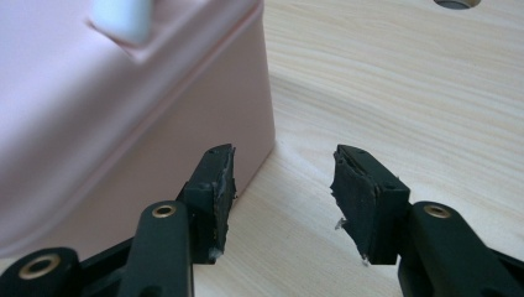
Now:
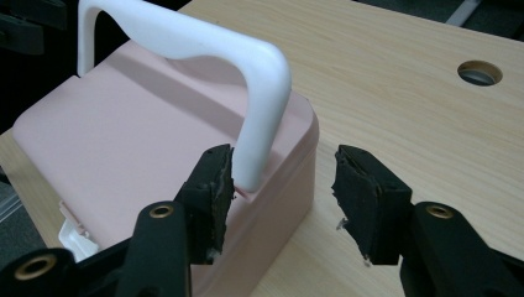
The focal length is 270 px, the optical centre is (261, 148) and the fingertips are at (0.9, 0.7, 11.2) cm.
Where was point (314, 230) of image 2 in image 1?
[278, 177]
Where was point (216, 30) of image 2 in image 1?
out of view
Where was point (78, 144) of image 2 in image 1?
out of view
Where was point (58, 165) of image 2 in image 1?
out of view
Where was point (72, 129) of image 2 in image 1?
out of view
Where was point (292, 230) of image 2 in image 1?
[250, 178]
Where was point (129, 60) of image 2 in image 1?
out of view
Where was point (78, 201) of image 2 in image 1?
out of view
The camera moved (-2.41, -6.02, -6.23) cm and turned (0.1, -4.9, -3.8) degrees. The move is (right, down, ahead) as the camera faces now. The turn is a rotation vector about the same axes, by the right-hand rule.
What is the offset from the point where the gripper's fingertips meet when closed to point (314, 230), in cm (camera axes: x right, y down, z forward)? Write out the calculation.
Same point in image 1: (278, 177)
Lens distortion: small
With the camera's turn undone = (278, 177) rotated by (-0.1, 4.9, 3.8) degrees = (299, 180)
Parallax in y = 180 - 230 = -50 px
Pixels from centre = 180 - 148 = 32 px
Depth = (focal length * move down - pixels from centre * move ahead) / parallax = (270 * (-6.02) - 32 * (-6.23)) / (-50) = (-1625.4 - (-199.36)) / (-50) = -1426.04 / (-50) = 28.5 cm
Right of the camera = (x - centre x) * depth / focal length = (314 - 261) * 28.5 / 270 = 5.6 cm
Down from the camera = (y - centre y) * depth / focal length = (230 - 148) * 28.5 / 270 = 8.7 cm
Offset = (right, down, depth) - fingertips = (5.6, 8.7, 28.5) - (0.9, 0.7, 11.2) = (4.7, 8.0, 17.3) cm
Is that point where the fingertips would close? no
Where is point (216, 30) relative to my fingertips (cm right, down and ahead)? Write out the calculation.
Same point in image 1: out of view, so can't triangulate
Depth ~ 14.9 cm
Right of the camera = (x - centre x) * depth / focal length = (216 - 261) * 14.9 / 270 = -2.5 cm
Down from the camera = (y - centre y) * depth / focal length = (30 - 148) * 14.9 / 270 = -6.5 cm
Offset = (right, down, depth) - fingertips = (-2.5, -6.5, 14.9) - (0.9, 0.7, 11.2) = (-3.4, -7.2, 3.7) cm
Is that point where the fingertips would close? no
